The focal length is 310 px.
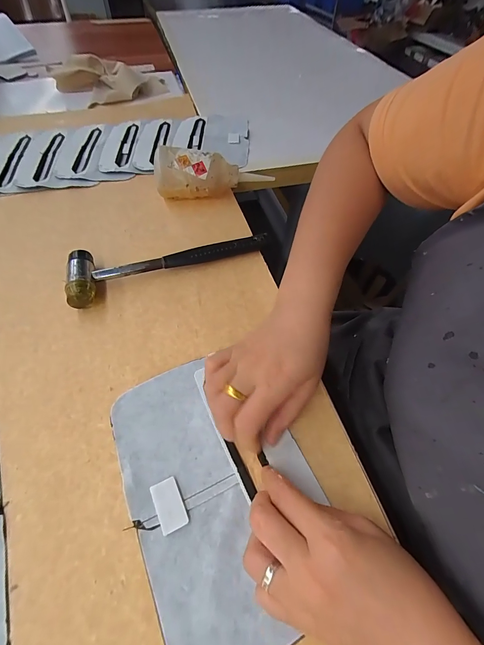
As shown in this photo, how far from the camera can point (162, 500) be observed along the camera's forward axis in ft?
0.751

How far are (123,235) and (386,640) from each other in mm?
428

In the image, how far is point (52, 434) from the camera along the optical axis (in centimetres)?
25.8

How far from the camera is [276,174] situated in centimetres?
49.5

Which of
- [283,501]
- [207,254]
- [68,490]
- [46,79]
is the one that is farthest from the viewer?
[46,79]

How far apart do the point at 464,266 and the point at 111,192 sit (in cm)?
45.8

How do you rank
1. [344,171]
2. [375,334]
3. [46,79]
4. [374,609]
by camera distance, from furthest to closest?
[46,79]
[375,334]
[344,171]
[374,609]

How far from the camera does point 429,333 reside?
0.203 m

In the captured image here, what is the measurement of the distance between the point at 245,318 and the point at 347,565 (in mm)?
211

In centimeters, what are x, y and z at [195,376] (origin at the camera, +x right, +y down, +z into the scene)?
(-4.4, 4.9, 28.6)

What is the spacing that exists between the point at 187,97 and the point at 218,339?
1.962 ft

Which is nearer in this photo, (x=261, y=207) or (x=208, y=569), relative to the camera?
(x=208, y=569)

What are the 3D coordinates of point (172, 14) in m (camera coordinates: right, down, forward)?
(-0.234, -1.027, 0.980)

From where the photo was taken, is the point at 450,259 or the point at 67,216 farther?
the point at 67,216

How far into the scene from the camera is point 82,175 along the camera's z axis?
0.465m

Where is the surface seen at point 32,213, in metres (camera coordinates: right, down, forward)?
(-0.294, -0.154, 0.416)

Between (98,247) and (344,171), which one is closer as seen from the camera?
(344,171)

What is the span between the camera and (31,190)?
44.1 centimetres

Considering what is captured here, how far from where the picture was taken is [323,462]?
0.826 ft

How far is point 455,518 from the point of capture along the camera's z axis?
182 millimetres

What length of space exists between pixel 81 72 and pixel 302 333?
798 millimetres

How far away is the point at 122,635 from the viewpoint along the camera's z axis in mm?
194

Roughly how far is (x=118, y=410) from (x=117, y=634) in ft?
0.459
